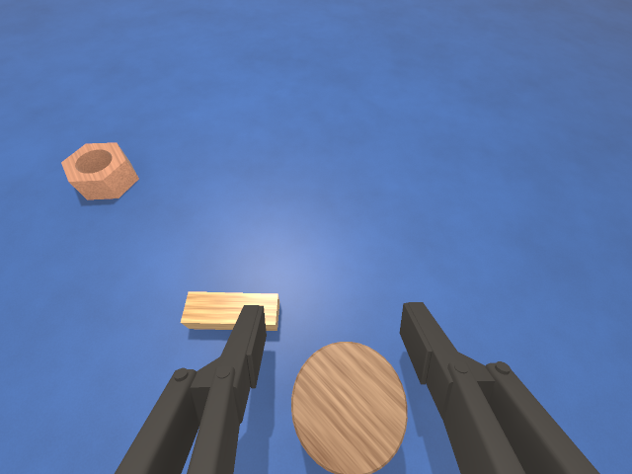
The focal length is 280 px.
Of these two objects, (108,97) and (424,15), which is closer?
(108,97)

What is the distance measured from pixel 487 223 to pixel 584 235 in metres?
0.074

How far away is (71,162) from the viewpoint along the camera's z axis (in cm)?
20.5

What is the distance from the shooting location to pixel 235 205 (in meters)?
0.217

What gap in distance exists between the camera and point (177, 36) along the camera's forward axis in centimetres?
34.5

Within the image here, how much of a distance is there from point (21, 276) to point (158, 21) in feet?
1.151

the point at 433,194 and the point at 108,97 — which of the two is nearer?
the point at 433,194

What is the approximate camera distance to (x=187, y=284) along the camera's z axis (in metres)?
0.183

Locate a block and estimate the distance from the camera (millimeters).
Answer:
[226,309], 161 millimeters

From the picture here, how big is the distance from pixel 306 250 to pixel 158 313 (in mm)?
100

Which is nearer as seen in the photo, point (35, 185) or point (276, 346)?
point (276, 346)

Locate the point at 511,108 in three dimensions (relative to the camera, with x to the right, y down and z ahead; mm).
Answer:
(205, -135, 298)

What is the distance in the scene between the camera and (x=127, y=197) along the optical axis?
21.7 centimetres

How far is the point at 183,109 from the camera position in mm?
274

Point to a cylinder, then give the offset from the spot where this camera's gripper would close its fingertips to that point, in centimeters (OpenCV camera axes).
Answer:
(349, 409), offset (0.4, 2.4, -3.7)

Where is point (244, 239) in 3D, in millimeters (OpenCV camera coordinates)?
(-51, 2, 202)

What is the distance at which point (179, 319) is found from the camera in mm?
171

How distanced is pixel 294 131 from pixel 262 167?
0.174 ft

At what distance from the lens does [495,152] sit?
26.1cm

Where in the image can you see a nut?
(104, 180)
